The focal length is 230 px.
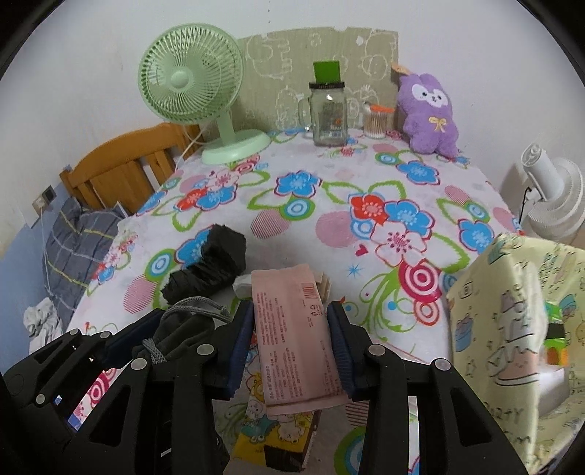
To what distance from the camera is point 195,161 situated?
48.7 centimetres

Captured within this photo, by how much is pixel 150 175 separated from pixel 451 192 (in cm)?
90.4

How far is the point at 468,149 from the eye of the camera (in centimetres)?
45.7

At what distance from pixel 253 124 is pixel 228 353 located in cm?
61.0

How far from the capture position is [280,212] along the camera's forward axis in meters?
0.30

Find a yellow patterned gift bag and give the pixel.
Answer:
[512, 321]

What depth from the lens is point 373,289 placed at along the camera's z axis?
0.20 metres

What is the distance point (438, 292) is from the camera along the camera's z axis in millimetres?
187

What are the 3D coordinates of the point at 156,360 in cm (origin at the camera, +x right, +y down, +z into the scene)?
(-7.0, 5.8, 9.3)

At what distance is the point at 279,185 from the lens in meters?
0.35

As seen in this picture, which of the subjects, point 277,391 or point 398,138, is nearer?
point 277,391

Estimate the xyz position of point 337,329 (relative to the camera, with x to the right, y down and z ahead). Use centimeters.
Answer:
(2.1, 3.5, 9.4)

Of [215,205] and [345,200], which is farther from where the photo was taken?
[215,205]

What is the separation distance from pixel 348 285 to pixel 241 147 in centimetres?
38.1

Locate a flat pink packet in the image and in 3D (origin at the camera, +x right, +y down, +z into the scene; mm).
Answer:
[292, 336], at (1, 41, 103)

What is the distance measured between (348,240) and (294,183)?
0.15m

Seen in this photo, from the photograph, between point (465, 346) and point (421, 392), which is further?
point (465, 346)

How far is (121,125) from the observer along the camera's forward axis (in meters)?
0.53

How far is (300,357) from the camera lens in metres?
0.10
